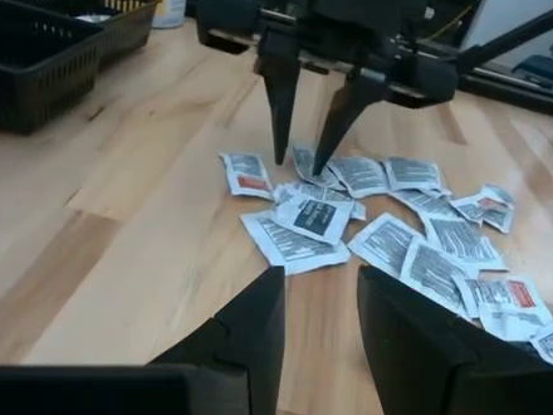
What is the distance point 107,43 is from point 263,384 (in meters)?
0.378

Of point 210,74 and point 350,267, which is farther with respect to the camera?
point 210,74

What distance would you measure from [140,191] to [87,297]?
88 millimetres

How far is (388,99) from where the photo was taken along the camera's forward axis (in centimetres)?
32.7

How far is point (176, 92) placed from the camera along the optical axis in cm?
39.4

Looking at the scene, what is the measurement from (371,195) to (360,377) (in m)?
0.162

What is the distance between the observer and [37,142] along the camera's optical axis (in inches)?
11.09

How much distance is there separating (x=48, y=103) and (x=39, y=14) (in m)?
0.094

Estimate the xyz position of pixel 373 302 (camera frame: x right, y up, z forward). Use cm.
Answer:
(2.2, -2.1, 9.0)

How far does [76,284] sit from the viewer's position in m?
0.195

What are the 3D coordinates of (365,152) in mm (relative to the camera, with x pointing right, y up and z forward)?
(82, 50, 376)

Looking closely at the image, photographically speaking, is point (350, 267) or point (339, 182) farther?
point (339, 182)

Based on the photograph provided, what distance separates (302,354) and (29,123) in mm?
236

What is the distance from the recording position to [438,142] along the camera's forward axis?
432mm

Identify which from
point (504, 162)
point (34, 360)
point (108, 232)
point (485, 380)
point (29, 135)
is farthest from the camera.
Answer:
point (504, 162)

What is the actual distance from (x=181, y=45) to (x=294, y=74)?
10.73 inches

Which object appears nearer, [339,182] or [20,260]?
[20,260]

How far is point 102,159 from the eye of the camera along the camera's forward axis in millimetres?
283

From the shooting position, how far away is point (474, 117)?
0.525m

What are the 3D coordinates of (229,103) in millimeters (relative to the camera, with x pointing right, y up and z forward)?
(-45, 100, 398)

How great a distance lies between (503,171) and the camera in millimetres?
407

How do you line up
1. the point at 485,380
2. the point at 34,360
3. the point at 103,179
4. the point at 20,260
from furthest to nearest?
1. the point at 103,179
2. the point at 20,260
3. the point at 34,360
4. the point at 485,380

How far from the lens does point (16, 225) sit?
0.715ft
